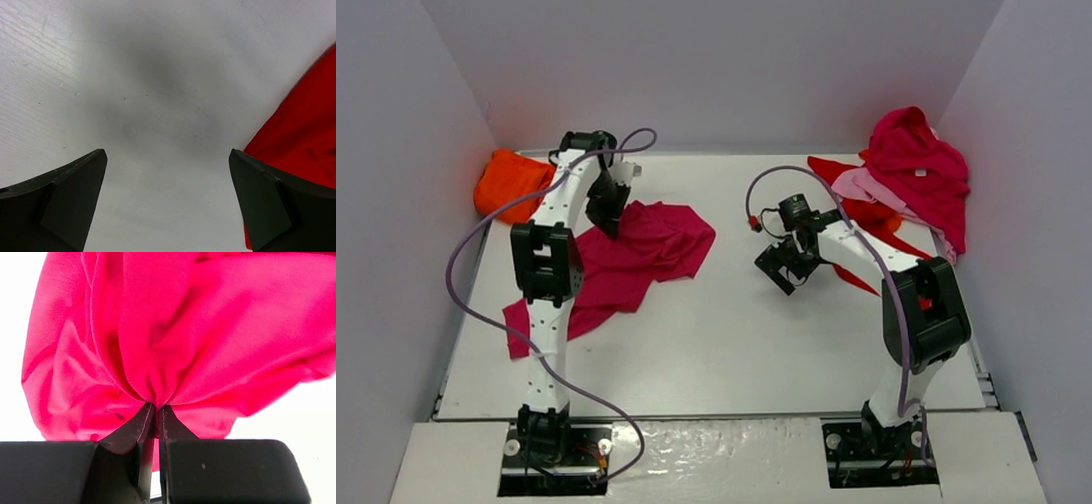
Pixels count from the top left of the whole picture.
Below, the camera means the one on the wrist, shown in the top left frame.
point (100, 95) distance from the bright red t-shirt at (302, 142)	17.9 centimeters
the bright red t-shirt at (302, 142) depth from viewpoint	18.4 centimeters
point (58, 223) depth	8.7 centimeters
camera range to point (100, 95)	15.9 centimeters
point (139, 178) camera depth	21.1 centimeters
